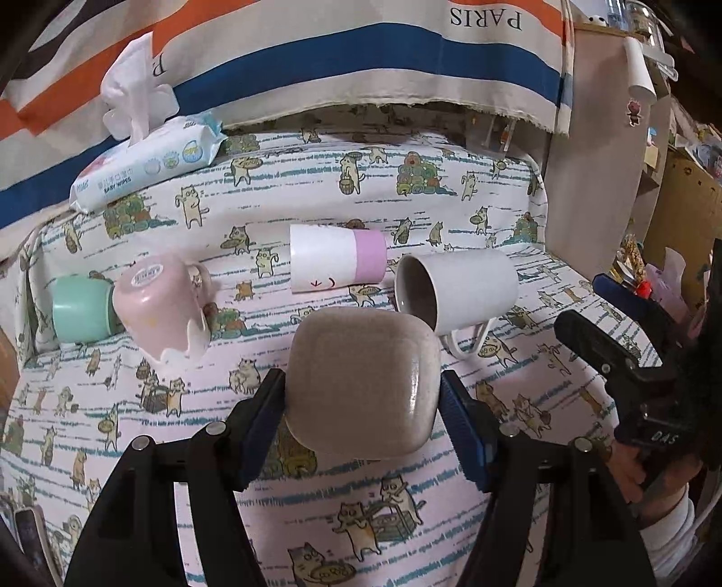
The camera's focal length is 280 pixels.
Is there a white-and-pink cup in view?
Yes
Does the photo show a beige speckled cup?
Yes
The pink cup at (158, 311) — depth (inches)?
About 7.3 inches
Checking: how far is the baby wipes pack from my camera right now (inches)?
About 8.2 inches
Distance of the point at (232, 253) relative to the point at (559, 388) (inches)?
About 16.0 inches
